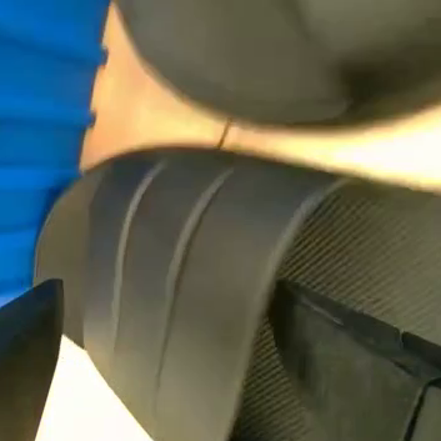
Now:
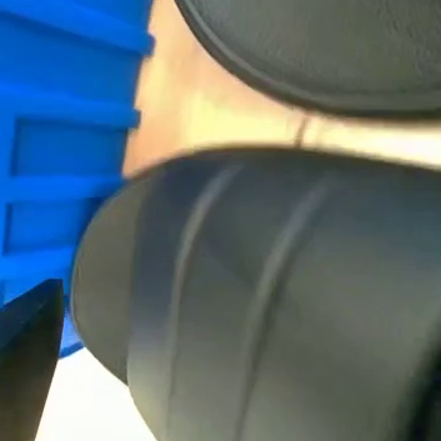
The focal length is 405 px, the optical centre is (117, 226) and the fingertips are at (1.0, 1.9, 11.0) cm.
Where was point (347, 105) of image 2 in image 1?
[254, 114]
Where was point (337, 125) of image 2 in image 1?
[252, 129]
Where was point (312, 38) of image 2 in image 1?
[229, 60]
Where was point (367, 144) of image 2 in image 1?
[273, 144]
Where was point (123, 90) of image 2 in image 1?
[80, 94]
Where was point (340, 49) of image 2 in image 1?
[248, 70]
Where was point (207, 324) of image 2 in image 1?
[143, 283]
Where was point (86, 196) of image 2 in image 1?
[47, 186]
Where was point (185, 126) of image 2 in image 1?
[132, 127]
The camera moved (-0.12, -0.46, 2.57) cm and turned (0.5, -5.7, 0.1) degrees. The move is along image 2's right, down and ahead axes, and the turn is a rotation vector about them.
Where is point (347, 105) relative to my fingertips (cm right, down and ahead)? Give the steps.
Match in image 1: (254, 114)
Lens distortion: small
Corrected for the turn = (254, 114) rotated by (-0.5, 5.7, -0.1) degrees = (300, 113)
Shift in x = 300 - 347 = -47 px
Pixels from centre = 300 - 117 = 183 px
Depth = (focal length · move right - pixels from centre · move ahead) / shift = (405 · (-0.12) - 183 · 2.57) / (-47) = (-48.6 - 470.31) / (-47) = -518.91 / (-47) = 11.0 cm
Right of the camera = (x - centre x) · depth / focal length = (347 - 117) · 11.0 / 405 = 6.2 cm
Down from the camera = (y - centre y) · depth / focal length = (105 - 226) · 11.0 / 405 = -3.3 cm
From the fingertips = (right, down, depth) - fingertips = (6.2, -3.3, 11.0) - (1.0, 1.9, 11.0) = (5.2, -5.2, 0.0) cm
Between the fingers? no
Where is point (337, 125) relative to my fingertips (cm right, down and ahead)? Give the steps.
Match in image 1: (252, 129)
Lens distortion: small
Corrected for the turn = (252, 129) rotated by (-0.5, 5.7, -0.1) degrees = (298, 129)
Shift in x = 298 - 337 = -39 px
Pixels from centre = 298 - 117 = 181 px
Depth = (focal length · move right - pixels from centre · move ahead) / shift = (405 · (-0.12) - 181 · 2.57) / (-39) = (-48.6 - 465.17) / (-39) = -513.77 / (-39) = 13.2 cm
Right of the camera = (x - centre x) · depth / focal length = (337 - 117) · 13.2 / 405 = 7.2 cm
Down from the camera = (y - centre y) · depth / focal length = (125 - 226) · 13.2 / 405 = -3.3 cm
From the fingertips = (right, down, depth) - fingertips = (7.2, -3.3, 13.2) - (1.0, 1.9, 11.0) = (6.2, -5.2, 2.2) cm
Between the fingers? no
